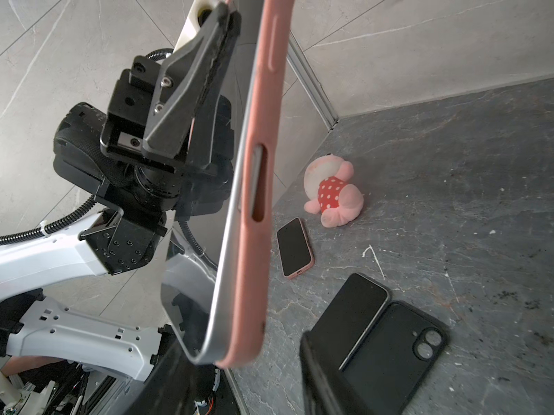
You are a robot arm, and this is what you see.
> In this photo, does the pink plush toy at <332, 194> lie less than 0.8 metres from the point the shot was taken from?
yep
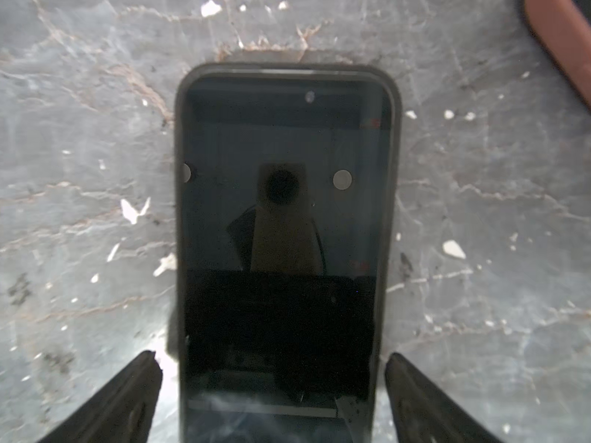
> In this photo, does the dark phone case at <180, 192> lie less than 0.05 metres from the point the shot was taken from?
nope
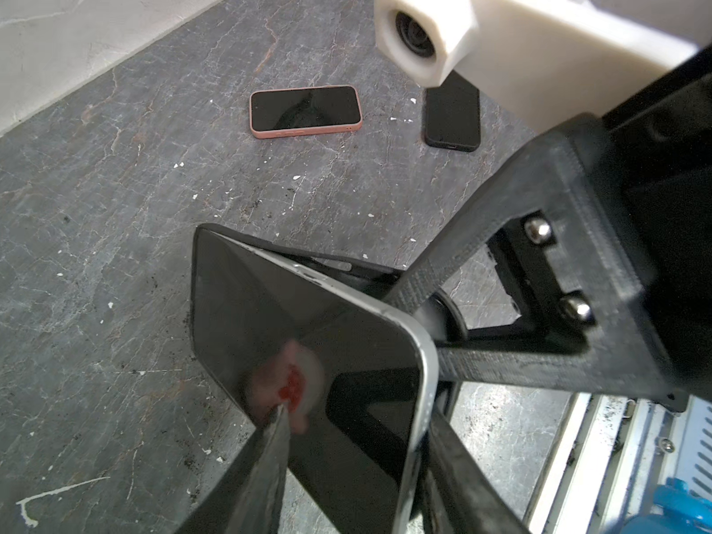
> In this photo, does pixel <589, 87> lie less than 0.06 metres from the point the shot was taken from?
nope
